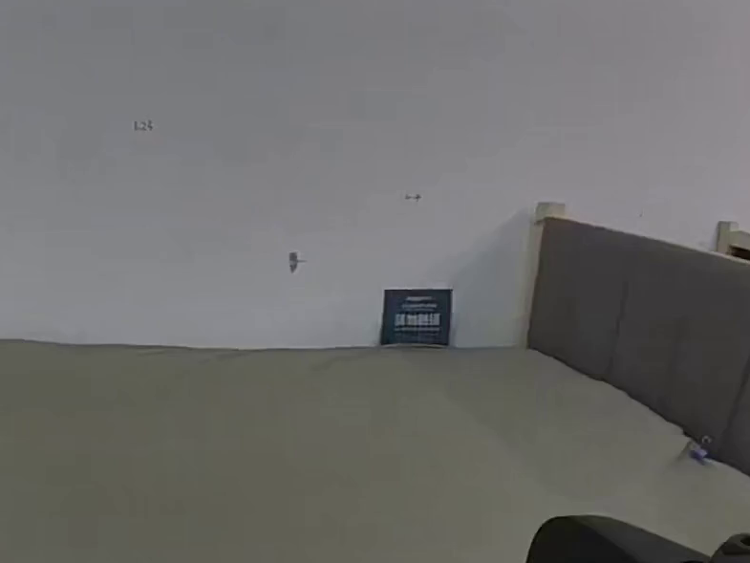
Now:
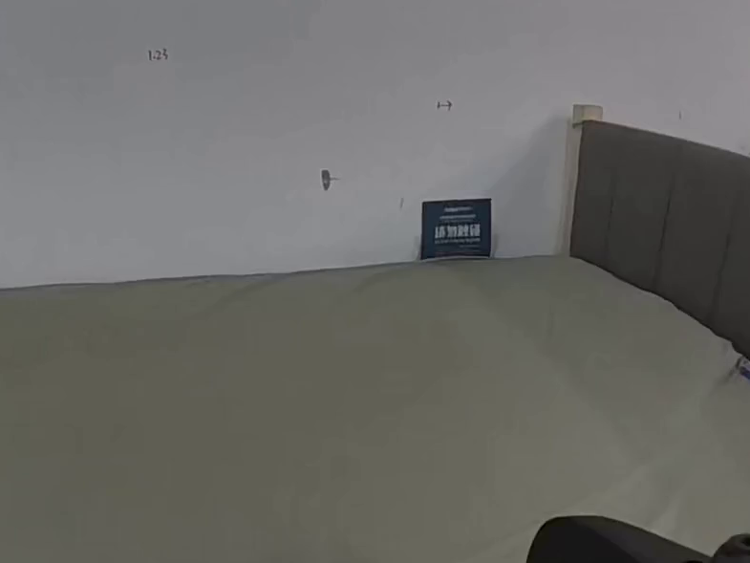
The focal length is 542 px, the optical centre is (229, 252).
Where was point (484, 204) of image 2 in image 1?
[445, 294]
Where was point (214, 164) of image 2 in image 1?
[186, 238]
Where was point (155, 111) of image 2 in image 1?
[134, 180]
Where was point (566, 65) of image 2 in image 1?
[532, 164]
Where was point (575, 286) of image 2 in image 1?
[531, 375]
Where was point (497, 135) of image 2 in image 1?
[461, 228]
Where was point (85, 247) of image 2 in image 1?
[52, 306]
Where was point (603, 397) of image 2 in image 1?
[553, 478]
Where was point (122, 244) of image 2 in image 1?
[89, 307]
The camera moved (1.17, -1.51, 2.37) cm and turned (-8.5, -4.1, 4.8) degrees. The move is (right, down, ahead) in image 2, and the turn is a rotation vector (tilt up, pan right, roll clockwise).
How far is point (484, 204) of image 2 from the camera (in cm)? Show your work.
Match in image 1: (445, 294)
Lens distortion: too large to triangulate
Depth by eye ~ 116.9 cm
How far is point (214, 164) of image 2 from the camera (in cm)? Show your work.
Match in image 1: (186, 238)
Lens distortion: small
Corrected for the turn = (186, 238) rotated by (8.5, 4.1, -4.8) degrees = (220, 159)
Shift in x = 220 - 214 = 6 px, too small to triangulate
Depth by eye ~ 112.9 cm
